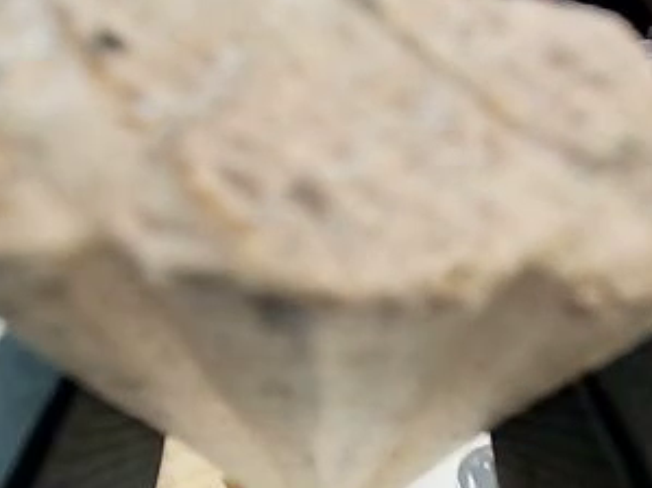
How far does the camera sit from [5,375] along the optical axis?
2.54 inches

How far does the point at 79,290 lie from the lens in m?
0.051

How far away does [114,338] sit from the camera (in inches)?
2.26

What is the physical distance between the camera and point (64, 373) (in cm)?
6.4

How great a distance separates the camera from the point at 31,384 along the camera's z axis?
0.063 m

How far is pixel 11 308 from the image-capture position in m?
0.053

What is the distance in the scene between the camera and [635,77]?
59mm
